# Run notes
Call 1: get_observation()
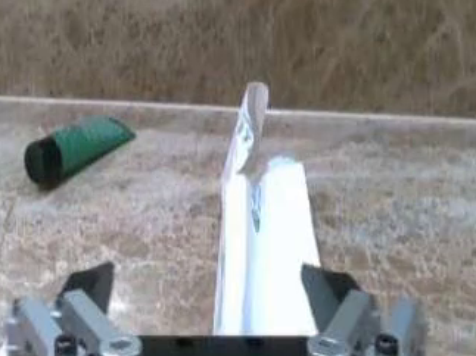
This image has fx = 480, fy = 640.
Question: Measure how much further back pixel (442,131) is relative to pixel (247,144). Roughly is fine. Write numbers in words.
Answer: Fourteen centimetres

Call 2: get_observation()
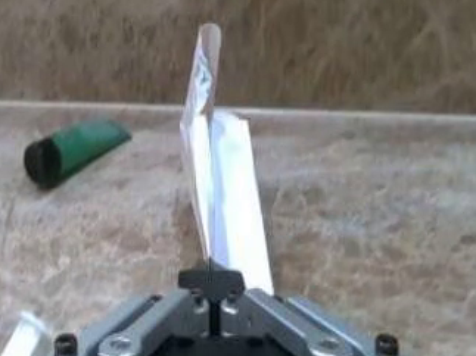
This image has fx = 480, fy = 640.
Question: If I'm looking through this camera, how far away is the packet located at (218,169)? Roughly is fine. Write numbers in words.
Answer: Twenty-nine centimetres

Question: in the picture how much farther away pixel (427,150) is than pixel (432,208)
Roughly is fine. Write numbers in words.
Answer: Six centimetres

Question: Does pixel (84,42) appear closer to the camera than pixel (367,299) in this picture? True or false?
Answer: False

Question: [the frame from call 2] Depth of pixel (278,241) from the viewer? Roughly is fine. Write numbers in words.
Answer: Thirty-two centimetres

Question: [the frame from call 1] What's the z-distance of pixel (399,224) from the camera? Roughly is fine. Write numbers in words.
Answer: Thirty-four centimetres

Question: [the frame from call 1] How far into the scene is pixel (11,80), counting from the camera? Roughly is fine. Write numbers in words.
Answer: Forty-five centimetres

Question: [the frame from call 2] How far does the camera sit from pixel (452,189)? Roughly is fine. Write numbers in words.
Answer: Thirty-eight centimetres

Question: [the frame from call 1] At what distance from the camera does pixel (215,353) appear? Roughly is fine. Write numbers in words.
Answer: Fourteen centimetres

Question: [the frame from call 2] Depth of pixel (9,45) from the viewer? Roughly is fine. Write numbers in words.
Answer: Forty-five centimetres

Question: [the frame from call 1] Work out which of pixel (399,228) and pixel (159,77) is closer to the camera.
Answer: Pixel (399,228)

